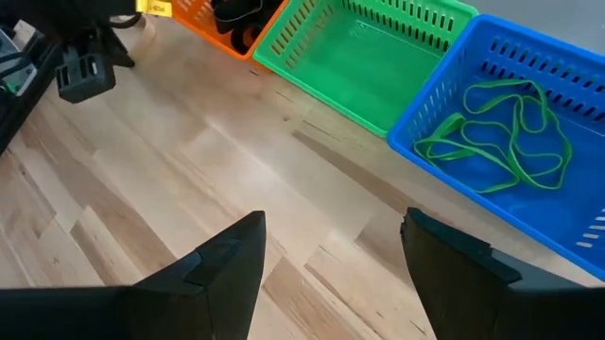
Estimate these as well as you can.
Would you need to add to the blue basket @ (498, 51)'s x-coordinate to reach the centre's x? no
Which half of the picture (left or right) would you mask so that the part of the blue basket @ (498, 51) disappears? right
